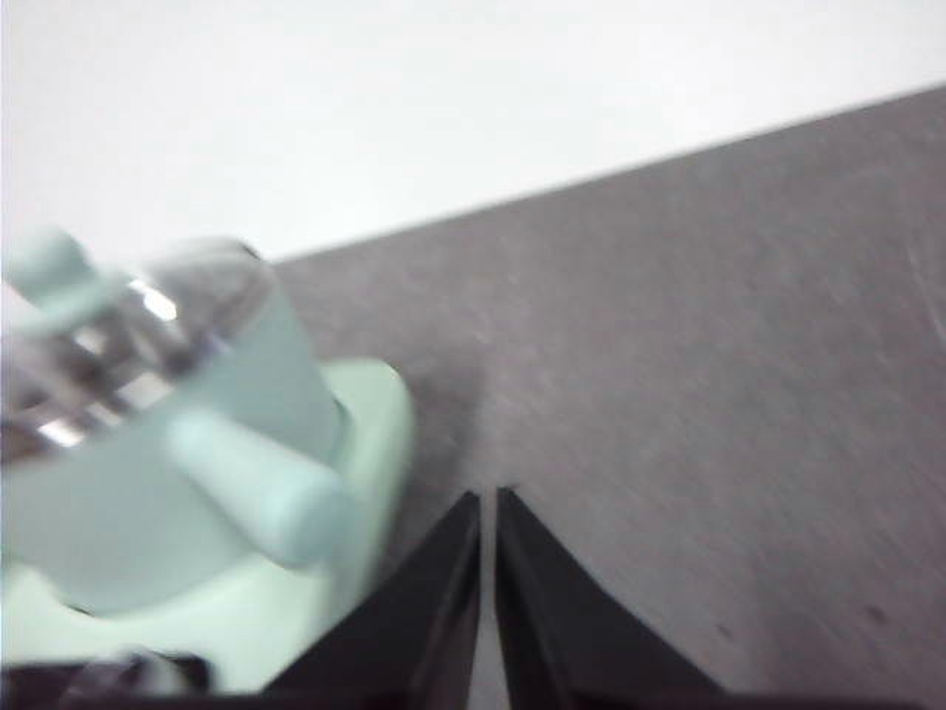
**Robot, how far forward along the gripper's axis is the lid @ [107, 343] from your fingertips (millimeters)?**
about 145 mm

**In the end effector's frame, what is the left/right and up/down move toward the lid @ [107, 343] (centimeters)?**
left by 15.0 cm, down by 2.0 cm

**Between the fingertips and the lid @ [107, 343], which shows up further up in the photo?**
the lid @ [107, 343]

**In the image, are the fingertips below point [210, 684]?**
no

